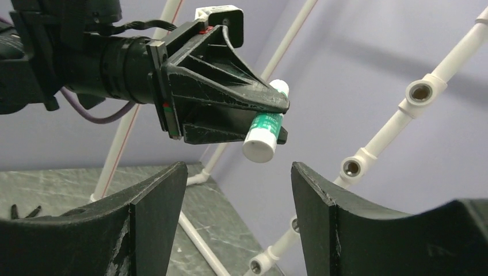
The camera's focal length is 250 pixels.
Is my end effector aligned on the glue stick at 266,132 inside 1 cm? No
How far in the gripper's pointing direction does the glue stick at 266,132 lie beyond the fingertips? About 0.7 in.
